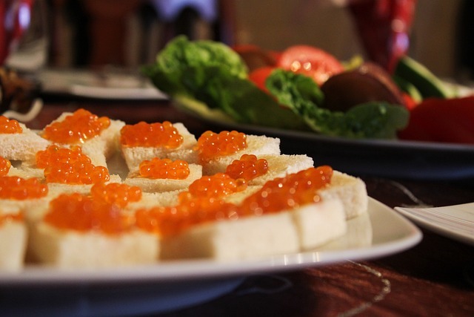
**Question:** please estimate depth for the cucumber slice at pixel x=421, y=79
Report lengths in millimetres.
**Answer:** Somewhere near 758 mm.

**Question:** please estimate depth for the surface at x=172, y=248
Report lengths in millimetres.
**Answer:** Somewhere near 396 mm.

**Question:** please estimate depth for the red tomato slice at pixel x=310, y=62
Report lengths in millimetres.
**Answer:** Somewhere near 770 mm.

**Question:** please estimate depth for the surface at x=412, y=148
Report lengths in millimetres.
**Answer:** Somewhere near 573 mm.

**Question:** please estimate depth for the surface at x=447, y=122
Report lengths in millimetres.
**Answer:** Somewhere near 619 mm.

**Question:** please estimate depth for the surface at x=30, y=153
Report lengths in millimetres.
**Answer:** Somewhere near 487 mm.

